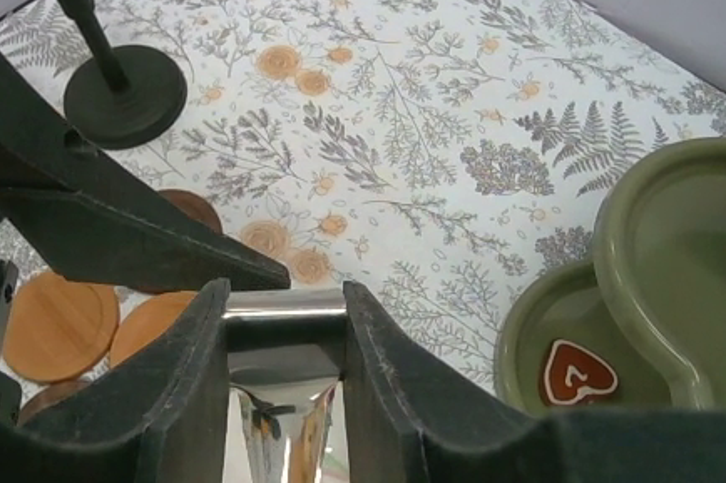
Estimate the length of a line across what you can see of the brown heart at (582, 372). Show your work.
Actual span ≈ 4.7 cm
Edge pixels: (542, 372), (616, 372)
Span in the image = 616 − 542 = 74 px
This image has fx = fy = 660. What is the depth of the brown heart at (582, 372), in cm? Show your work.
Distance from the camera = focal length × actual span / span in the image = 660 × 4.7 / 74 = 41.9 cm
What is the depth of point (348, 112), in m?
0.559
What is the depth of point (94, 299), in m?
0.487
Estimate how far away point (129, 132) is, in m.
0.552
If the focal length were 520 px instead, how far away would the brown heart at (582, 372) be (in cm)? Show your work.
Distance from the camera = focal length × actual span / span in the image = 520 × 4.7 / 74 = 33.0 cm
